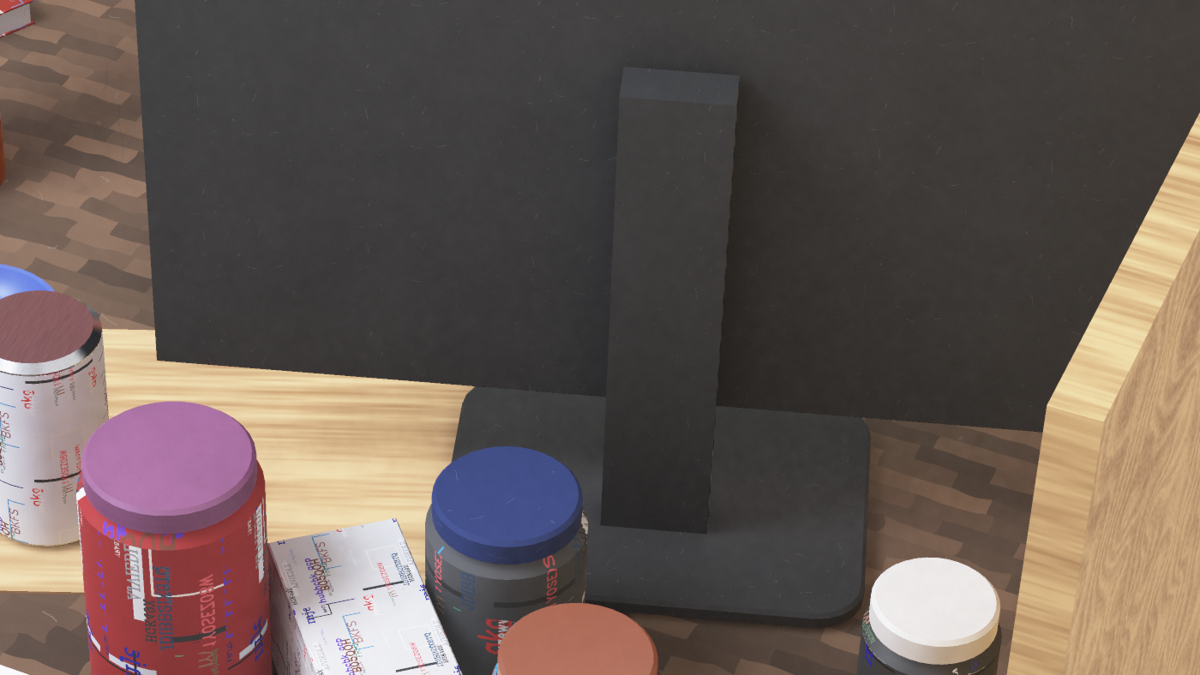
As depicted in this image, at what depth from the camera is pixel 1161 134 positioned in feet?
5.39

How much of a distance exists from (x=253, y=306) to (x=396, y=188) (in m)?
0.11

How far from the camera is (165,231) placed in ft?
5.68

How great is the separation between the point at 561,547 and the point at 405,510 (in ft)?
0.63

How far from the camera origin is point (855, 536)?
1794mm

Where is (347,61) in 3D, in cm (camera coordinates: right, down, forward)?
(-12.0, -13.2, 165.7)

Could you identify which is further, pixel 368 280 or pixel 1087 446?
pixel 368 280

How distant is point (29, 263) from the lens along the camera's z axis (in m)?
1.97

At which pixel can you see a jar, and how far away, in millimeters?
(174, 545), 1590 millimeters

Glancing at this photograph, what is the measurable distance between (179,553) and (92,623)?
0.08 m

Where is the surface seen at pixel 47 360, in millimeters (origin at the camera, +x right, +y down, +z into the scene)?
(-272, 11, 1708)

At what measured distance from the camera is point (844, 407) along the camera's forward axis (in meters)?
1.76

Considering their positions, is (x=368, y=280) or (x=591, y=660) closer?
(x=591, y=660)

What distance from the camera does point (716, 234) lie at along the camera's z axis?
1.67 meters

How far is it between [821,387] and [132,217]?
1.521 ft

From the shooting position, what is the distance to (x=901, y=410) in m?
1.76

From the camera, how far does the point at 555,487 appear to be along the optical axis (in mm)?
1657
